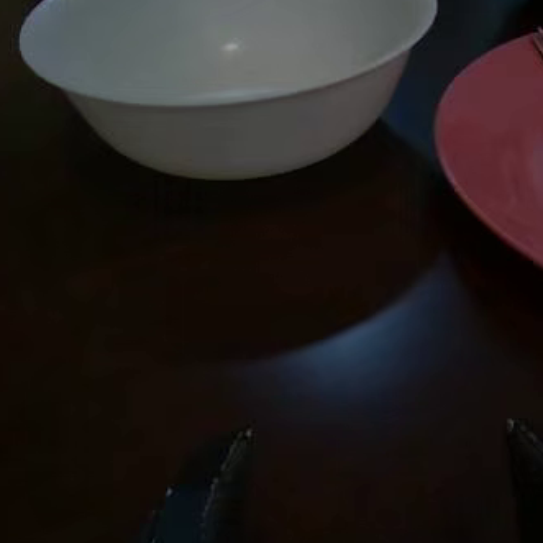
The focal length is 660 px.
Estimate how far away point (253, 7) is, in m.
0.301
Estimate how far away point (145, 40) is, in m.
0.293
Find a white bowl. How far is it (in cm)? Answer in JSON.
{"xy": [209, 74], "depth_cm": 30.0}
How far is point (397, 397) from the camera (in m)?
0.194
